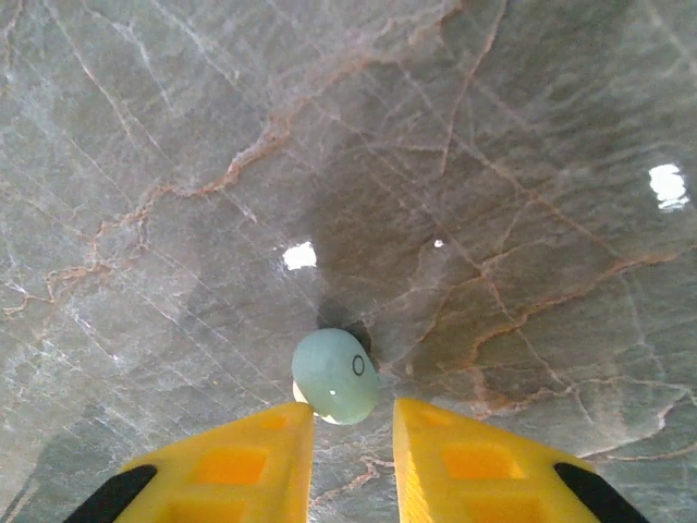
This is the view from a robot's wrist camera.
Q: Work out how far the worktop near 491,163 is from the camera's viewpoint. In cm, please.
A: About 6.2 centimetres.
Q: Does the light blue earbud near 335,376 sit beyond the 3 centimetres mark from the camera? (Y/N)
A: Y.
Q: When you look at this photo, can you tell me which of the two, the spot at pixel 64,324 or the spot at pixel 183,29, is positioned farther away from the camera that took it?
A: The spot at pixel 64,324.
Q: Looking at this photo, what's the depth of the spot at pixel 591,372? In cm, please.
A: About 8.0 centimetres.
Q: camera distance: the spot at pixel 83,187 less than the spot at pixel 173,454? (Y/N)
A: N.
